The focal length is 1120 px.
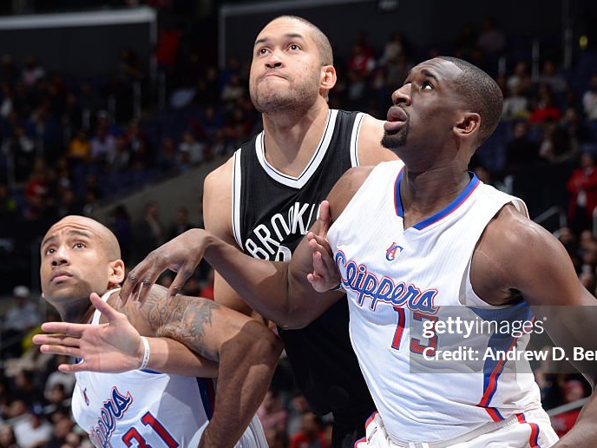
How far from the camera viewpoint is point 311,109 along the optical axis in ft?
15.6

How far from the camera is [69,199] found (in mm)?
18107

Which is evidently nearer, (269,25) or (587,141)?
(269,25)

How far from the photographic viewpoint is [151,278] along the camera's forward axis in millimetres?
3742

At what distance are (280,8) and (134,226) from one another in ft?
28.1

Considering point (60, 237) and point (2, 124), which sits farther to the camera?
point (2, 124)

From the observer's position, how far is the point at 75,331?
154 inches

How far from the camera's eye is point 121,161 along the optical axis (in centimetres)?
1959

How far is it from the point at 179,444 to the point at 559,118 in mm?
12121

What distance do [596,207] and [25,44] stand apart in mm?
15108

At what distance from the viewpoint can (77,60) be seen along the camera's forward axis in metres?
24.5

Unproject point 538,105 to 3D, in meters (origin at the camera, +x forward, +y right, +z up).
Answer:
(16.03, 3.44, 1.70)

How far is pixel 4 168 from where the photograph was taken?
66.1ft

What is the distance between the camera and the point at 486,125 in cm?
386

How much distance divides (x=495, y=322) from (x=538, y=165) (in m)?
10.5

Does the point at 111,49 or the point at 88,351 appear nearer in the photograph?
the point at 88,351

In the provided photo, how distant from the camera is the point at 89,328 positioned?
388 cm

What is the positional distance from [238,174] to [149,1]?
19723mm

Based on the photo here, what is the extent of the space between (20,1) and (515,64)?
38.4ft

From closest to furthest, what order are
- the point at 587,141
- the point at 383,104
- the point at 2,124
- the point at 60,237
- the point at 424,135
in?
the point at 424,135 → the point at 60,237 → the point at 587,141 → the point at 383,104 → the point at 2,124

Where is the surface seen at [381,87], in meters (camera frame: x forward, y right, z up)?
(18.46, 1.36, 2.25)

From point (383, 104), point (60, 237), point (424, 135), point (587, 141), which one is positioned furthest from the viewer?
point (383, 104)

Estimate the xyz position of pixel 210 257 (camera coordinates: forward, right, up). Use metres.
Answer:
(4.10, -0.32, -0.12)
